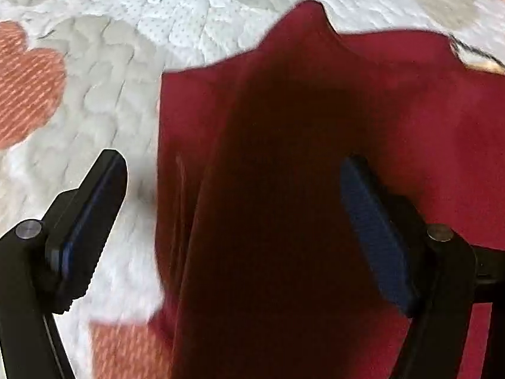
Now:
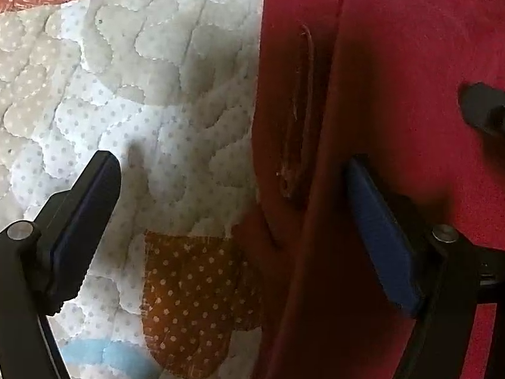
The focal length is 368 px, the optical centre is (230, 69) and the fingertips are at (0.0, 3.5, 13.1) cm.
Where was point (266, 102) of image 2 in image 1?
[162, 221]
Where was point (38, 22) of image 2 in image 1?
out of view
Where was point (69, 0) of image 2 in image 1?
[13, 145]
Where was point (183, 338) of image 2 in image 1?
out of view
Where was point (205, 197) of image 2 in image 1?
[127, 295]
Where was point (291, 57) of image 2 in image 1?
[176, 186]
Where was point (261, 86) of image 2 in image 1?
[159, 206]
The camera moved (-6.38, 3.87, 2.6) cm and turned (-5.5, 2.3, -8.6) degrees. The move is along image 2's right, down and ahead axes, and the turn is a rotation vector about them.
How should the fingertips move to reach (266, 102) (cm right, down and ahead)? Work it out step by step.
Same point in image 1: (162, 221)
Lens distortion: large, but it mostly cancels out here
Corrected for the turn = (162, 221) rotated by (5.5, -2.3, 8.6) degrees = (130, 170)
Disparity in x = 130 - 266 = -136 px
Pixels from centre = 130 - 230 = -100 px
Depth = (focal length × move right - pixels from centre × move ahead) / disparity = (368 × (-6.38) - (-100) × 2.6) / (-136) = (-2347.84 - (-260)) / (-136) = -2087.84 / (-136) = 15.4 cm
Right of the camera = (x - centre x) × depth / focal length = (266 - 230) × 15.4 / 368 = 1.5 cm
Down from the camera = (y - centre y) × depth / focal length = (102 - 69) × 15.4 / 368 = 1.4 cm
From the fingertips = (right, down, depth) - fingertips = (1.5, 1.4, 15.4) - (0.0, 3.5, 13.1) = (1.5, -2.1, 2.3) cm
Between the fingers? no
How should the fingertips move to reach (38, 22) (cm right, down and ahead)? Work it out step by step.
Same point in image 1: out of view, so can't triangulate
Depth ≈ 14.9 cm
Right of the camera ≈ -8.6 cm
Down from the camera ≈ -2.1 cm
From the fingertips = (right, down, depth) - fingertips = (-8.6, -2.1, 14.9) - (0.0, 3.5, 13.1) = (-8.6, -5.6, 1.8) cm
Between the fingers? no
